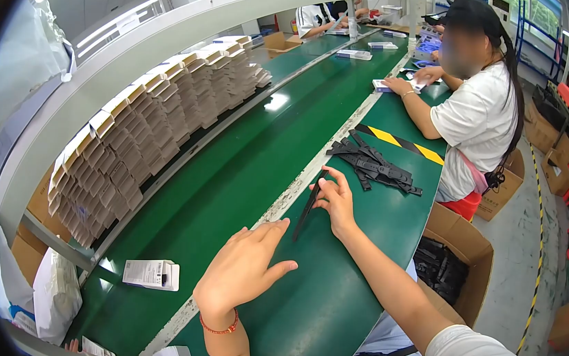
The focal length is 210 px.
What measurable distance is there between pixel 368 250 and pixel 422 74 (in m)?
0.78

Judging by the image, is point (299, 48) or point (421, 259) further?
point (299, 48)

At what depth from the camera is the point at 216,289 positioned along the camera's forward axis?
0.628 ft

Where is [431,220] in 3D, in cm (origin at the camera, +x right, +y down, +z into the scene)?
(68.3, 19.9, 79.8)

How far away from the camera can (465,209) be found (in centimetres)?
73.0

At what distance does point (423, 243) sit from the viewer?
85.1 cm

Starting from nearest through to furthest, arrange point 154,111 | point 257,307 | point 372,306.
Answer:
point 372,306
point 257,307
point 154,111

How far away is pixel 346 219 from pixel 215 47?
77.9 cm

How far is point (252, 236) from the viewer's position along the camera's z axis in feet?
0.82

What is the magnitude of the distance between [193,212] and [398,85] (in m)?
0.84

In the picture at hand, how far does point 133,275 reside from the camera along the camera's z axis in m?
0.42

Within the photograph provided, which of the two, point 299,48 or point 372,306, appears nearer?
point 372,306

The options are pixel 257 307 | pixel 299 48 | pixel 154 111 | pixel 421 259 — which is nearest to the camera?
pixel 257 307

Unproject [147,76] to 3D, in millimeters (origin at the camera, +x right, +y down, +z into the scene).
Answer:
(-516, -375, 604)

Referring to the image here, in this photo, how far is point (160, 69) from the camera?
0.60 metres

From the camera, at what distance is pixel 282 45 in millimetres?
2659

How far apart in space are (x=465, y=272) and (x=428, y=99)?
837 millimetres

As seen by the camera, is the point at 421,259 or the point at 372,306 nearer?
the point at 372,306

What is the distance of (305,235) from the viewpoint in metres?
0.43

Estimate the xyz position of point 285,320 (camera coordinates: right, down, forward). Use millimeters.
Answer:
(-2, 265, 330)

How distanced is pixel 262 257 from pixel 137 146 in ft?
2.09

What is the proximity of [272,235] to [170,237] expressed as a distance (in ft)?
1.39

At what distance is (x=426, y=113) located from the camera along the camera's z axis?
0.52m
